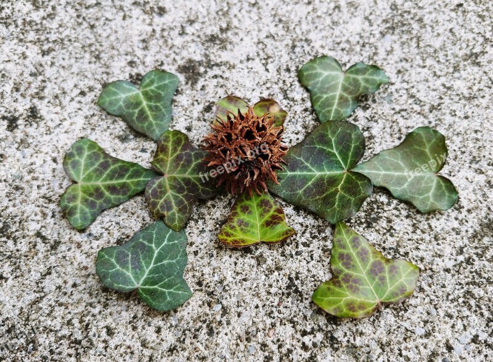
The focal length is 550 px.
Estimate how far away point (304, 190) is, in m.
0.226
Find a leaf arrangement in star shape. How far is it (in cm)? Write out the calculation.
Position in the image: (257, 213)
Edges: (66, 189), (455, 189)
Span in the image = 455 − 66 = 389 px
Actual span ≈ 16.0 cm
Distance = focal length × actual span ÷ span in the image = 550 × 16.0 ÷ 389 = 22.6 cm
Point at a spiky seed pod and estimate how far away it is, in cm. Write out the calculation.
Position in the image: (245, 151)
Edges: (240, 192), (250, 107)
Span in the image = √((250 − 240)² + (192 − 107)²) = 86 px
Actual span ≈ 3.2 cm
Distance = focal length × actual span ÷ span in the image = 550 × 3.2 ÷ 86 = 20.5 cm
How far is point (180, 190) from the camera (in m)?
0.227
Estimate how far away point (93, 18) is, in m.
0.260
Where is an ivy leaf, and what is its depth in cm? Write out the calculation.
Position in the image: (362, 277)
Edges: (321, 284), (416, 279)
Span in the image = √((416 − 321)² + (284 − 279)²) = 95 px
Actual span ≈ 3.7 cm
Distance = focal length × actual span ÷ span in the image = 550 × 3.7 ÷ 95 = 21.4 cm
